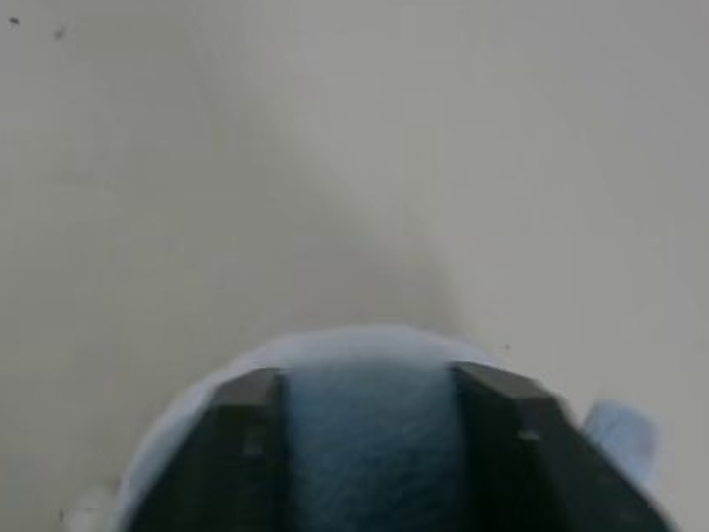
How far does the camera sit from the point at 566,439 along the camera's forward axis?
7.6cm

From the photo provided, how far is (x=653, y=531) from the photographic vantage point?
0.066 meters

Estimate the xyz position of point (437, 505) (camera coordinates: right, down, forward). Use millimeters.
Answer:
(10, 30, 85)

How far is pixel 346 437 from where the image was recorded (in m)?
0.088

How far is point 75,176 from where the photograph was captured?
0.459ft

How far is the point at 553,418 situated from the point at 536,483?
1.0 centimetres

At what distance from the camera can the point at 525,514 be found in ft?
0.235

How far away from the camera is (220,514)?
62mm

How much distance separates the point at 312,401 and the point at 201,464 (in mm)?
23

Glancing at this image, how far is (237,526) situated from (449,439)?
37mm

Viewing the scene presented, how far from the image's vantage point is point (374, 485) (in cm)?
8.5

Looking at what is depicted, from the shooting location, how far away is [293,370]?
0.303 ft

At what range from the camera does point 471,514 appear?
8.5 cm

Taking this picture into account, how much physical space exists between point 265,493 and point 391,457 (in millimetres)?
25

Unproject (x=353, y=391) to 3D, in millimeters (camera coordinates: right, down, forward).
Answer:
(0, 17, 91)

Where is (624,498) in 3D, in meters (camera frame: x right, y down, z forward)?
(0.027, 0.023, 0.068)
